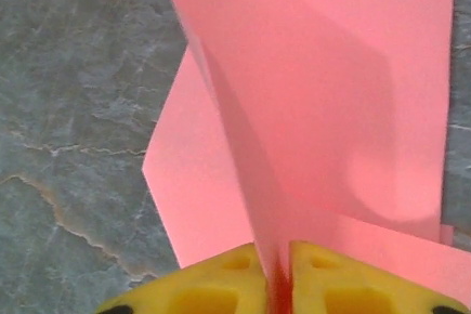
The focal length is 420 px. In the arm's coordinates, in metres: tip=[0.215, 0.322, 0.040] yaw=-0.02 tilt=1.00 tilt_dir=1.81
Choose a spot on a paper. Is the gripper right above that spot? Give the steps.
Paper: pixel (330, 63)
Where the gripper would land: (316, 275)
Offset right in the image ≈ 0.009 m
Offset up in the image ≈ 0.062 m
Image right, in the arm's axes = (cos(yaw), sin(yaw)) = (cos(-0.02), sin(-0.02)) = (1.000, -0.020)
Image up, in the arm's axes = (-sin(yaw), cos(yaw)) = (0.020, 1.000)
Move = offset right × image right + offset up × image up = 0.009 × (1.000, -0.020) + 0.062 × (0.020, 1.000) = (0.010, 0.062) m
Target = tip + move = (0.215, 0.322) + (0.010, 0.062) = (0.225, 0.384) m
Distance to move = √(0.010² + 0.062²) = 0.063 m
Lined up (within 0.02 m)? 0.063 ≥ 0.02, so no
